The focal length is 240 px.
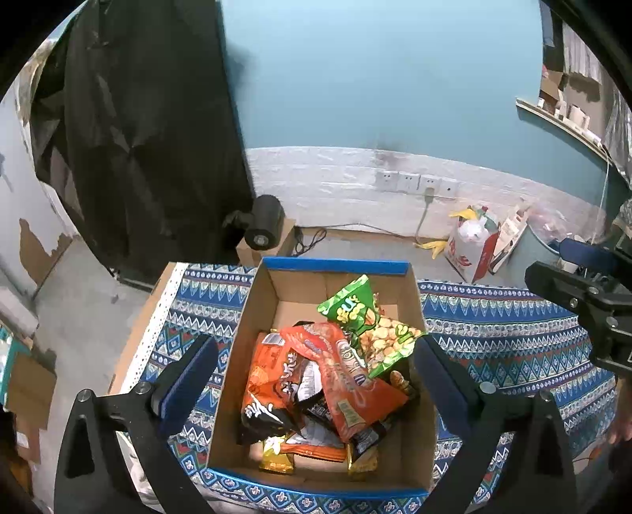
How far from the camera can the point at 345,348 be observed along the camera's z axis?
271 mm

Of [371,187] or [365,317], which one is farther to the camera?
[371,187]

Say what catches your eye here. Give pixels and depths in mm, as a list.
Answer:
- brown cardboard box (418, 315): 285 mm
- teal wall (375, 78): 581 mm

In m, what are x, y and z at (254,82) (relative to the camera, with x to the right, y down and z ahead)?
(-0.206, -0.633, 0.638)

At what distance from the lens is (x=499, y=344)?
0.34m

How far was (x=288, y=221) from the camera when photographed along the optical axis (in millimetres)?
1031

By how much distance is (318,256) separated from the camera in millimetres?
1024

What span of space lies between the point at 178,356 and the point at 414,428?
1.305 ft

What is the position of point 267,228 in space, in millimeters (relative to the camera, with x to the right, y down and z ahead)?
(-171, -136, 861)

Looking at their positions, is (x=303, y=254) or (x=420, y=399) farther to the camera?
(x=303, y=254)

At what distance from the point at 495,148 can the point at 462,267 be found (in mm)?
497

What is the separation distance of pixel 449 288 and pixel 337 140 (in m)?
0.64

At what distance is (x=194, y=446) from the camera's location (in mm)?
255

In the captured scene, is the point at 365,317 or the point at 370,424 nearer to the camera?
the point at 370,424

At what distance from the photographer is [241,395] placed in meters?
0.27

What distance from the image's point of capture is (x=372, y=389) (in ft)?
0.78

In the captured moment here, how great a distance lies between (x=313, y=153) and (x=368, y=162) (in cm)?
20.6

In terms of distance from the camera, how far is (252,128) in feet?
2.57
